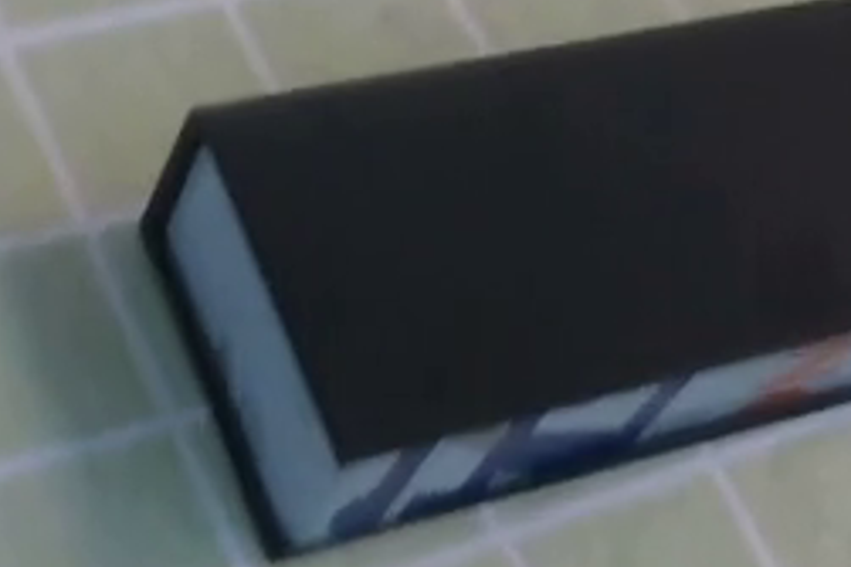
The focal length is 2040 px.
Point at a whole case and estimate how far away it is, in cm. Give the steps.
Location: (628, 259)
Edge pixels: (582, 41), (694, 444)
Size in the image = sqrt((694 - 582)^2 + (444 - 41)^2) = 418 px
True size: about 7.4 cm
Depth = focal length * true size / size in the image = 2040 * 7.4 / 418 = 36.1 cm
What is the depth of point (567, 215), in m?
0.343
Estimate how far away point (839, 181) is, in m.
0.363
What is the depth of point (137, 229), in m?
0.371
